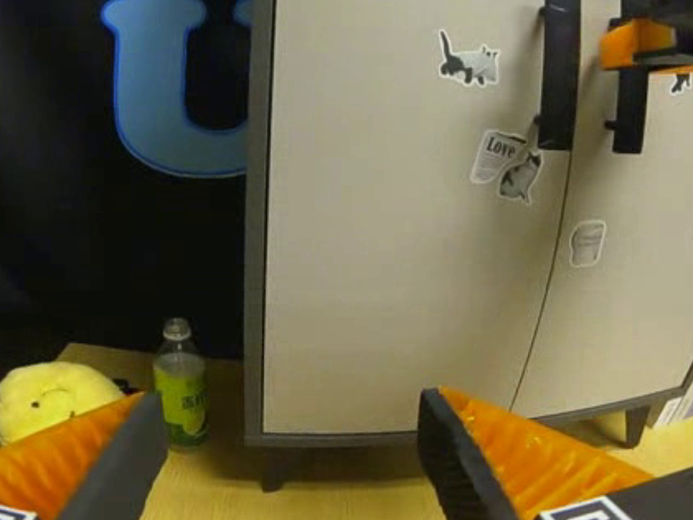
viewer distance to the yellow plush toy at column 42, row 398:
20.9 in.
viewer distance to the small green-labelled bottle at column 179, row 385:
23.4 in.
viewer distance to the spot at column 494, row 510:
3.8 in.
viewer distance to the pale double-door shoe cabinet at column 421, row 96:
15.1 in.
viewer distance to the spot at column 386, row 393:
19.5 in.
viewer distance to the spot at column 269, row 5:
13.5 in.
